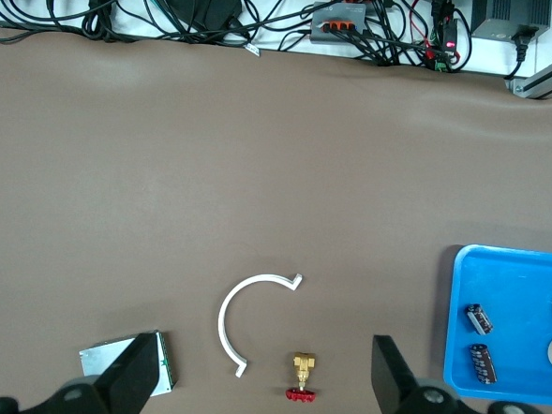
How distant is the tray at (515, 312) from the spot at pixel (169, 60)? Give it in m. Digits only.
0.779
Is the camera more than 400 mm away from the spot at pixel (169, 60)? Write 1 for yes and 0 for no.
1
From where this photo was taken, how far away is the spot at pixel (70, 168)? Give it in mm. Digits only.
644
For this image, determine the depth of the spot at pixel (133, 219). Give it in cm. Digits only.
63.9
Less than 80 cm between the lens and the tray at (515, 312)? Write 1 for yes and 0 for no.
1
